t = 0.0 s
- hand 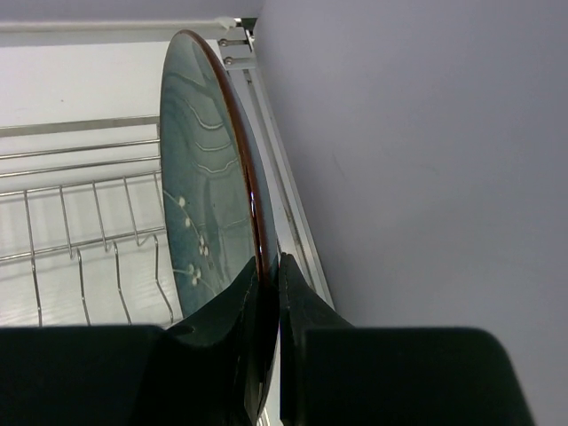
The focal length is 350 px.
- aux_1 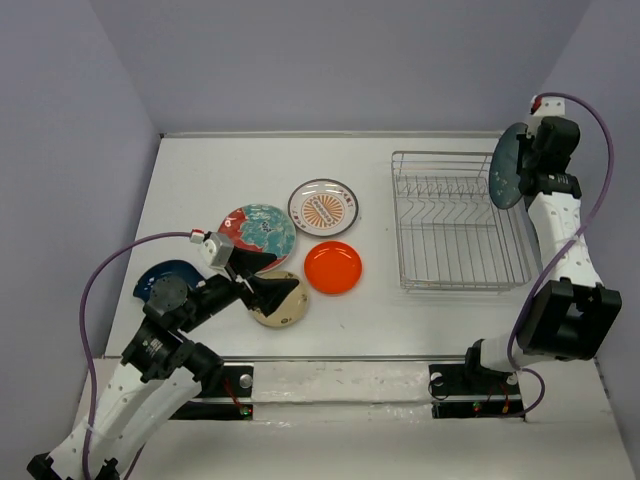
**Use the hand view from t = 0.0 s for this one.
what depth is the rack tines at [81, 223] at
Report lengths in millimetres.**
368 mm

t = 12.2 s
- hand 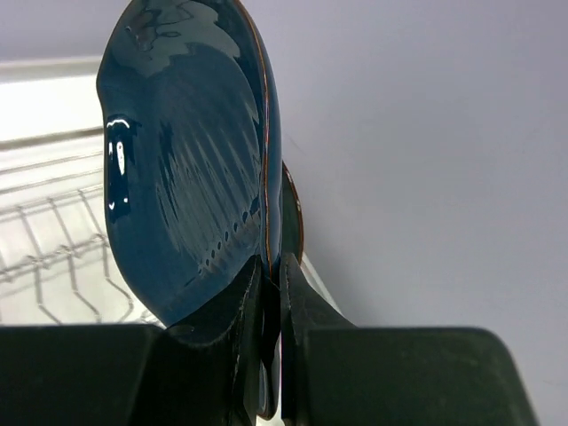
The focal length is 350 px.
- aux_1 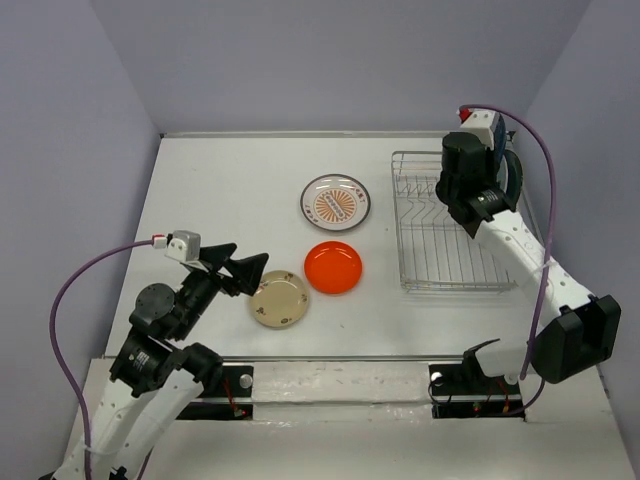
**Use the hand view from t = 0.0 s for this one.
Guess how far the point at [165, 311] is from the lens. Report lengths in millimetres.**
373 mm

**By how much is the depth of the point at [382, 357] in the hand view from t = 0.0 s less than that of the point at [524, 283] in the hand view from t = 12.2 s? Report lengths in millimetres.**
315 mm

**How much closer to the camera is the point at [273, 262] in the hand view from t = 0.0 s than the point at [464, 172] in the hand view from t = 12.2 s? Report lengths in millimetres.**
229 mm

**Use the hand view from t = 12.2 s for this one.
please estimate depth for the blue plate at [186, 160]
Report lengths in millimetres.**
184 mm

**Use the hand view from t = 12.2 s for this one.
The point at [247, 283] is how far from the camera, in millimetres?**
108 mm

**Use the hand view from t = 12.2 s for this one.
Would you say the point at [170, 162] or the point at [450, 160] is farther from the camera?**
the point at [450, 160]

